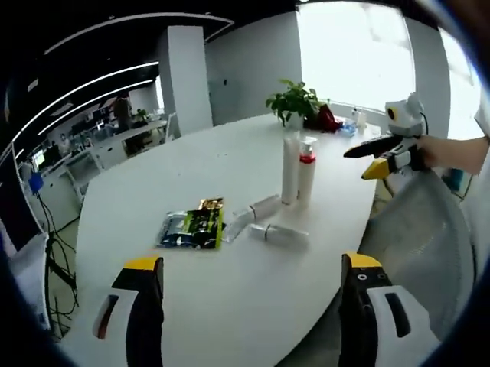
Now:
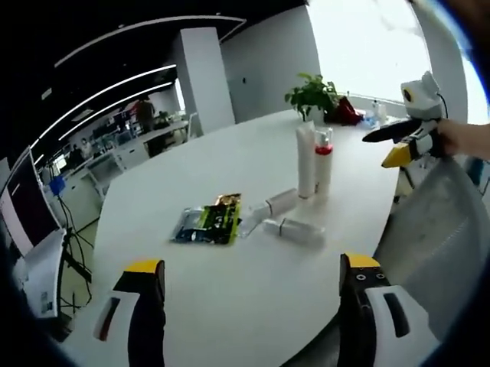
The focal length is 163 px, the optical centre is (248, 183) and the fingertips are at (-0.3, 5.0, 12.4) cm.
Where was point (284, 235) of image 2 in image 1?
[270, 240]
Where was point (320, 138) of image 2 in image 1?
[304, 147]
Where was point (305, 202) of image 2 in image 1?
[287, 208]
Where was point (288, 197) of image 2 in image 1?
[271, 203]
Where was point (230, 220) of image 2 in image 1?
[214, 225]
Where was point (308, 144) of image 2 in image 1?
[293, 153]
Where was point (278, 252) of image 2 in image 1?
[264, 256]
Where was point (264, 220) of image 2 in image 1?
[249, 225]
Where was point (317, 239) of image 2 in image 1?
[301, 244]
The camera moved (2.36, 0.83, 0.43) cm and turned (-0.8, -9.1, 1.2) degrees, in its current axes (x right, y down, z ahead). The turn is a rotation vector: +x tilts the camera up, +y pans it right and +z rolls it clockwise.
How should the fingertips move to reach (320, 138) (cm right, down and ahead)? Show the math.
Match in image 1: (304, 147)
Lens distortion: too large to triangulate
Estimated depth ≈ 29.6 cm
Right of the camera ≈ 14.5 cm
Down from the camera ≈ -9.2 cm
Offset = (right, down, depth) − fingertips = (14.5, -9.2, 29.6) − (-0.3, 5.0, 12.4) = (14.8, -14.2, 17.2) cm
Between the fingers? no
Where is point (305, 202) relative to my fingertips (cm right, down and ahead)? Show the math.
Match in image 1: (287, 208)
Lens distortion: too large to triangulate
Estimated depth ≈ 35.2 cm
Right of the camera ≈ 12.9 cm
Down from the camera ≈ 4.5 cm
Offset = (right, down, depth) − fingertips = (12.9, 4.5, 35.2) − (-0.3, 5.0, 12.4) = (13.2, -0.5, 22.8) cm
Between the fingers? no
